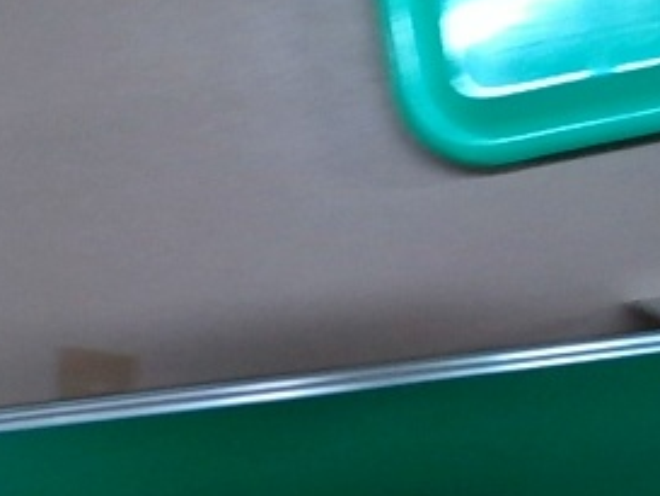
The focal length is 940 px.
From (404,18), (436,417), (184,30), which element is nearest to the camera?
(436,417)

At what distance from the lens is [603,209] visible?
0.317m

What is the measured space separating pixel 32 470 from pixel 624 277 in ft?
0.656

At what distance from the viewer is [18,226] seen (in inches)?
13.01

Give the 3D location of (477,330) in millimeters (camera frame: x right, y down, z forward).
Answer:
(50, 28, 323)

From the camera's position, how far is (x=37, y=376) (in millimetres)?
334

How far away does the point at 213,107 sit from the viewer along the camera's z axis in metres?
0.323

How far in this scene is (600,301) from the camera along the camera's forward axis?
12.56 inches

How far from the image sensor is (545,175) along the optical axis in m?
0.318

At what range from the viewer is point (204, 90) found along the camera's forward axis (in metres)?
0.323

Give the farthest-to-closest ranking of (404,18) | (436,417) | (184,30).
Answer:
(184,30) → (404,18) → (436,417)

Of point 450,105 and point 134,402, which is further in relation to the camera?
point 450,105

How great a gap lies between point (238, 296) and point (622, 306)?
5.14 inches

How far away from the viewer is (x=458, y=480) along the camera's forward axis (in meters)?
0.255

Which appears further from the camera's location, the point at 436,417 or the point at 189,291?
the point at 189,291

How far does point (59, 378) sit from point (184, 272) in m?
0.061

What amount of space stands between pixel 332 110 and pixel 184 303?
8.4 cm

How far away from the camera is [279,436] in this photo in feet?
0.843

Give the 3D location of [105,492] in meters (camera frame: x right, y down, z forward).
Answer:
(-0.065, 0.070, 0.261)

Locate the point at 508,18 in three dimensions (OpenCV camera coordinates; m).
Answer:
(0.058, -0.075, 0.314)

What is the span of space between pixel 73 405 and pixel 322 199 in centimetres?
11.1

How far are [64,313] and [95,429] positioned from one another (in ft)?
0.271

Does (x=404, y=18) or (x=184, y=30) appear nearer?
(x=404, y=18)
